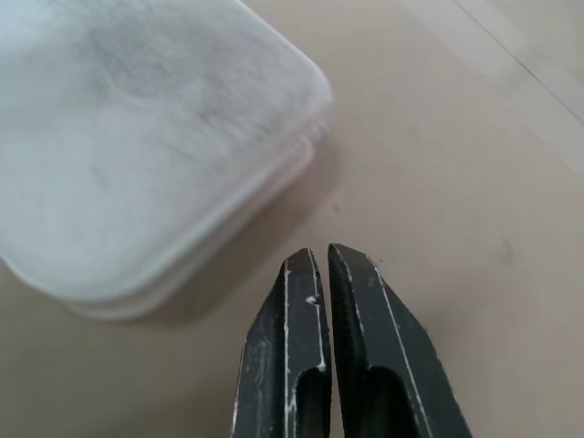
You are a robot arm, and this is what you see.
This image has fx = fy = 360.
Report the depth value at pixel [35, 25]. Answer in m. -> Maybe 0.101m.
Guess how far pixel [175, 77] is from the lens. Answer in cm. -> I'd estimate 9.8cm.
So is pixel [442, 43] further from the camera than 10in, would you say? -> No
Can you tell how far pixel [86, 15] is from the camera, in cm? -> Around 10.3cm.
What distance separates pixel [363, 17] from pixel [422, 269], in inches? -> The distance is about 4.4in.
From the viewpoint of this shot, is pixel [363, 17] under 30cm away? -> Yes
